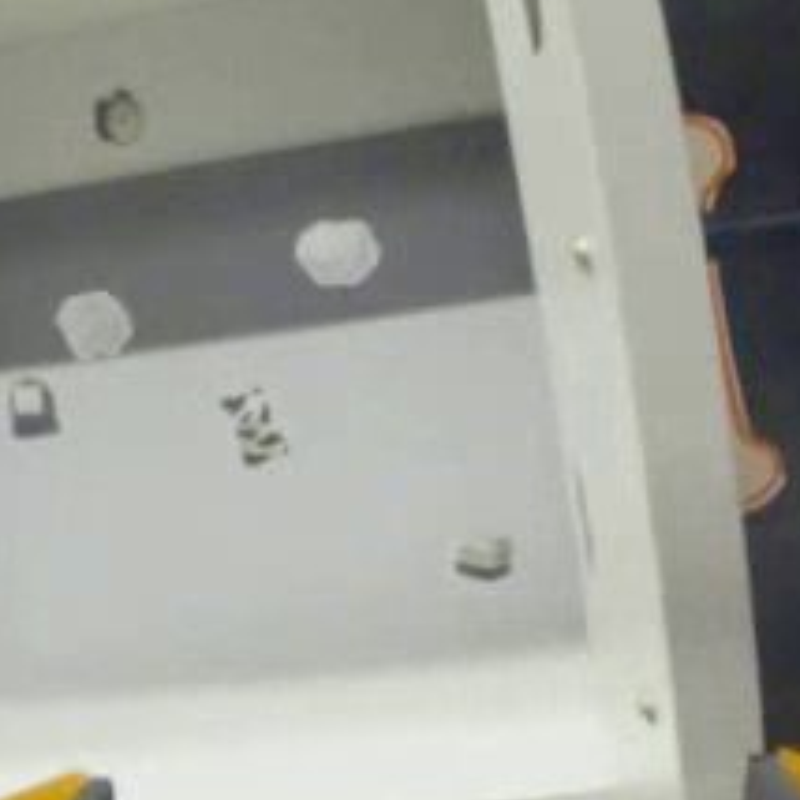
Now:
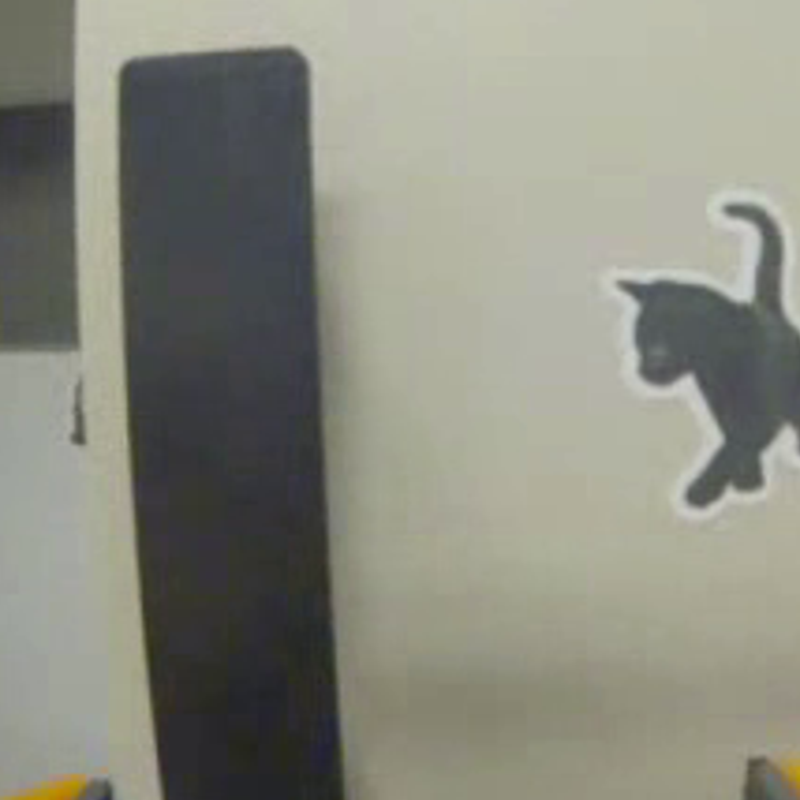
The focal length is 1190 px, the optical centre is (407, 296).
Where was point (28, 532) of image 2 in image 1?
out of view
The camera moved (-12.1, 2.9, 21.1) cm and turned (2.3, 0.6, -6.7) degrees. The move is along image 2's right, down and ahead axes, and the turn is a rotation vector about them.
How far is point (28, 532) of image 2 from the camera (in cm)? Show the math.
In image 1: out of view, so can't triangulate
Depth by eye ~ 49.7 cm
